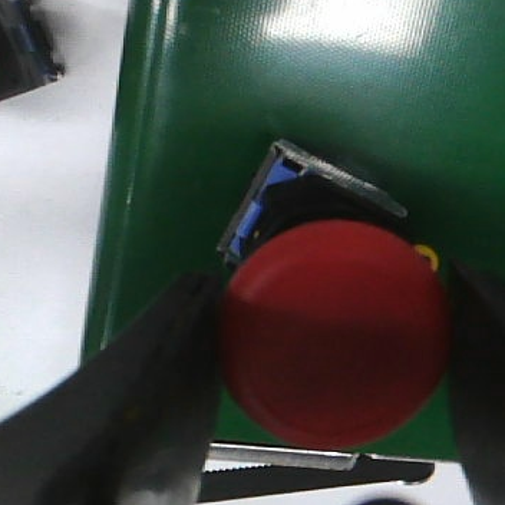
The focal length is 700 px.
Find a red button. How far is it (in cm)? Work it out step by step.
Position in the image: (334, 314)
Opposite edges: (221, 334), (448, 334)
Apparent size = 448 - 221 = 227 px
Real size ≈ 3.9 cm
Depth = focal length × real size / apparent size = 700 × 3.9 / 227 = 12.0 cm
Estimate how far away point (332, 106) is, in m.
0.177
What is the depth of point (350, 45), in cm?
17.4
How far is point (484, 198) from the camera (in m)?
0.188
